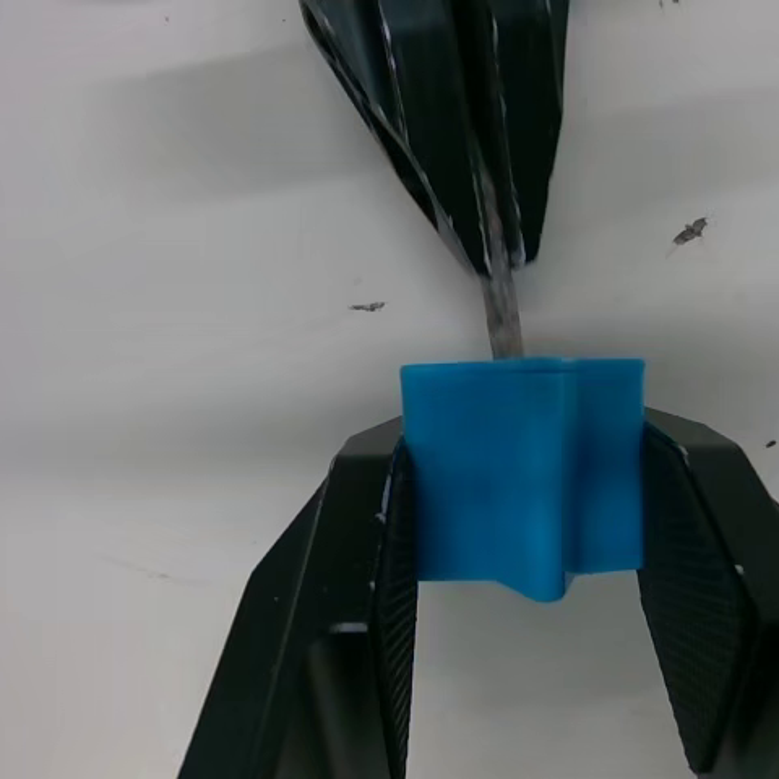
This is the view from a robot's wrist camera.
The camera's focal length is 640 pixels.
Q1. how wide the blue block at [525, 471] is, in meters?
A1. 0.029 m

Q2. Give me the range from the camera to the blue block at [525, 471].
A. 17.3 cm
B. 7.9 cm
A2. B

